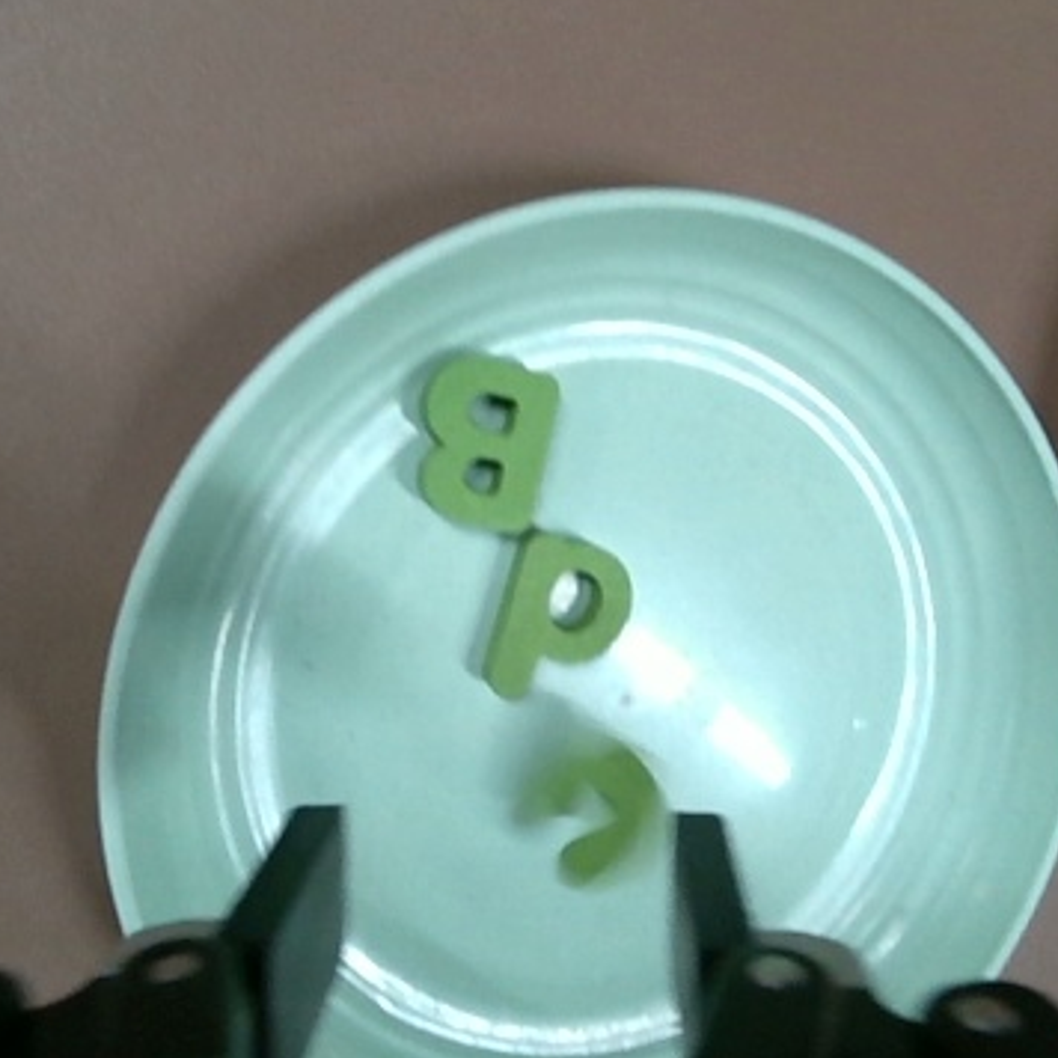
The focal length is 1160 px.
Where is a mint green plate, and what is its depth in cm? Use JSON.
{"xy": [931, 521], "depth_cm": 24.8}
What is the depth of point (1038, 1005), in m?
0.107
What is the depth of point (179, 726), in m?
0.195
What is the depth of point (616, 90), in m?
0.228
